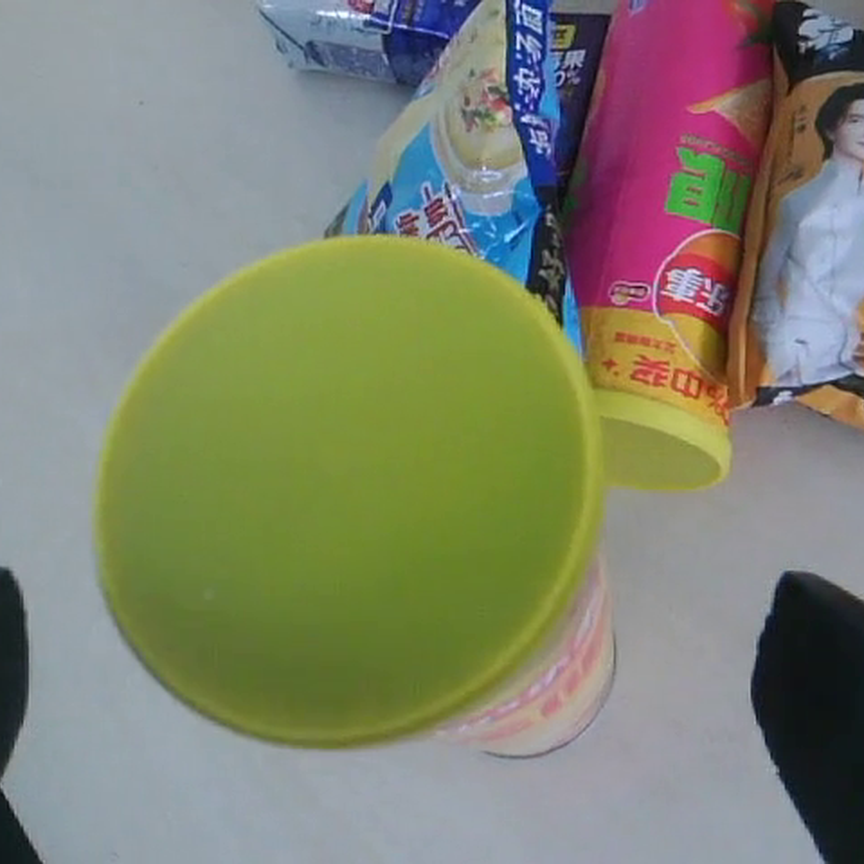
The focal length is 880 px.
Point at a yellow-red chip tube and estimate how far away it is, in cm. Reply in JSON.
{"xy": [350, 485], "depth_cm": 11.4}
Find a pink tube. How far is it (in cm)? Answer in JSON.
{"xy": [668, 198], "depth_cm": 29.0}
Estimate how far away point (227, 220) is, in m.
0.412
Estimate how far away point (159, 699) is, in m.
0.327
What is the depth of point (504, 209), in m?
0.249
